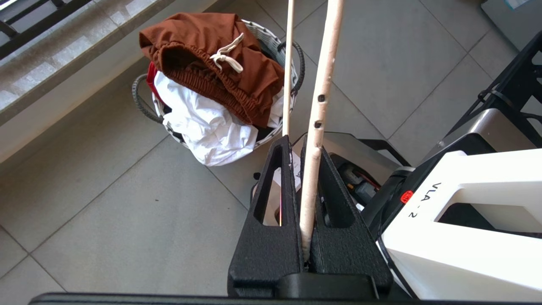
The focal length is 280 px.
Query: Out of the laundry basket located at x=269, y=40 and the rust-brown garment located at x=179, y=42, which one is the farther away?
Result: The laundry basket.
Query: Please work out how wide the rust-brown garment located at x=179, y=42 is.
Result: ~305 mm.
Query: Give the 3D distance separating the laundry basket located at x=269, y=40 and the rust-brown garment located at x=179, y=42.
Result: ~273 mm.
